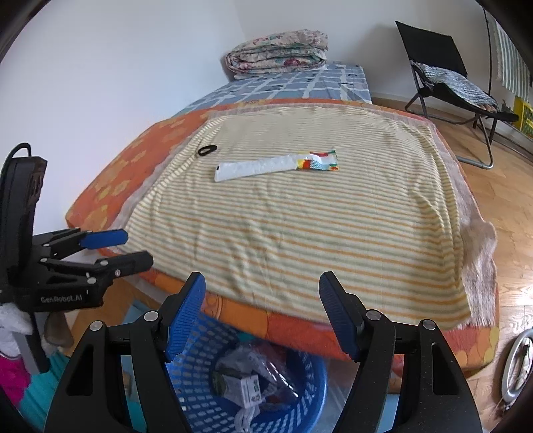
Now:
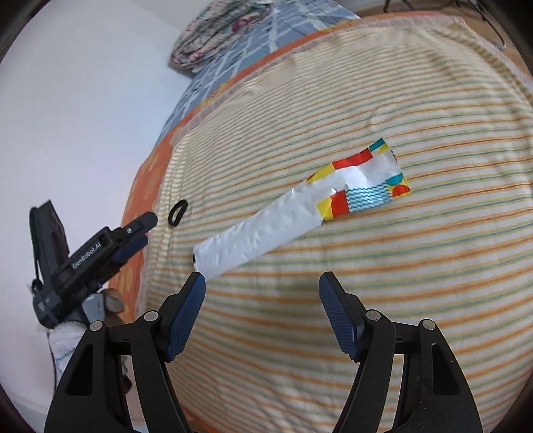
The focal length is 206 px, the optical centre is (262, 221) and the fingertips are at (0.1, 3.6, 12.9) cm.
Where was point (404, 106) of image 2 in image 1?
[354, 147]
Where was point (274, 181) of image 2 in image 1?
[279, 152]
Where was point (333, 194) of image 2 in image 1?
[306, 159]
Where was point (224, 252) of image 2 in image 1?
[241, 167]
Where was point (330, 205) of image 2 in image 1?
[303, 162]
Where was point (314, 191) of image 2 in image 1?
[298, 156]
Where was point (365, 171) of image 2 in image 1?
[322, 158]
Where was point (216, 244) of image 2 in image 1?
[237, 164]
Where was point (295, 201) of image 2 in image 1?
[288, 157]
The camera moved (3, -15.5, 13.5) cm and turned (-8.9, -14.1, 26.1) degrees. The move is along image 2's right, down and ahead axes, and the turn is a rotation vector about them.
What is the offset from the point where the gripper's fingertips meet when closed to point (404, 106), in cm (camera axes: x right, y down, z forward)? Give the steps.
Same point in image 1: (354, 147)
Lens distortion: large, but it mostly cancels out here
Without the rotation = (354, 147) rotated by (8.9, 14.1, -26.1) degrees = (371, 40)
Parallax in y = 40 − 106 = -66 px
Pixels from centre = 40 − 221 = -181 px
Depth = (focal length × move down − pixels from centre × move ahead) / parallax = (206 × (-15.5) − (-181) × 13.5) / (-66) = (-3193 − (-2443.5)) / (-66) = -749.5 / (-66) = 11.4 cm
Right of the camera ≈ 11.3 cm
Down from the camera ≈ -9.2 cm
From the fingertips = (right, down, depth) − fingertips = (11.3, -9.2, 11.4) − (0.1, 3.6, 12.9) = (11.2, -12.8, -1.5) cm
Between the fingers? no
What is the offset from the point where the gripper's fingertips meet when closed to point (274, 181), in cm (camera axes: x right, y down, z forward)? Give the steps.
Same point in image 1: (279, 152)
Lens distortion: too large to triangulate
Estimated depth ≈ 17.8 cm
Right of the camera = (x − centre x) × depth / focal length = (274 − 262) × 17.8 / 206 = 1.0 cm
Down from the camera = (y − centre y) × depth / focal length = (181 − 221) × 17.8 / 206 = -3.5 cm
From the fingertips = (right, down, depth) − fingertips = (1.0, -3.5, 17.8) − (0.1, 3.6, 12.9) = (0.9, -7.1, 4.9) cm
Between the fingers? no
